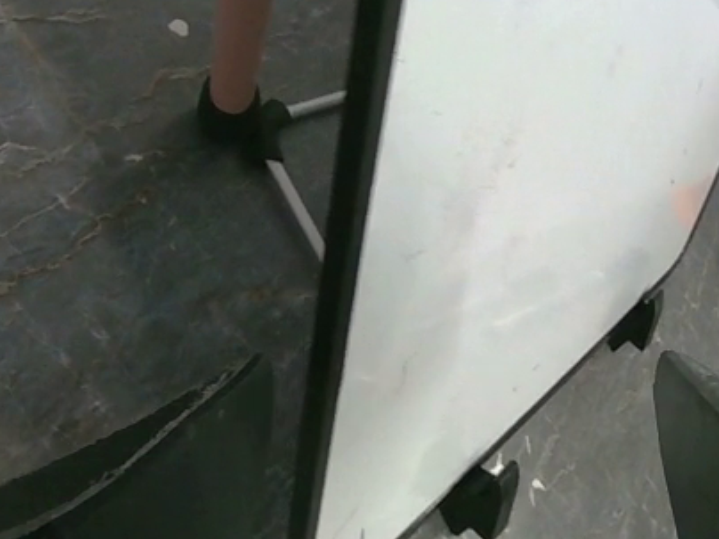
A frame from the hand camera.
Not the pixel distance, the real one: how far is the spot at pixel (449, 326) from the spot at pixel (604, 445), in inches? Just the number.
8

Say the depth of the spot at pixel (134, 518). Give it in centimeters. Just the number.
10

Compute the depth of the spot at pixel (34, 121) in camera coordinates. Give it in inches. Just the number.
9

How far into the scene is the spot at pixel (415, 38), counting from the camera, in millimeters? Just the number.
120

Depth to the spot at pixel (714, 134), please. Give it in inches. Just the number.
13

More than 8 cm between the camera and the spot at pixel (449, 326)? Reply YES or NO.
YES

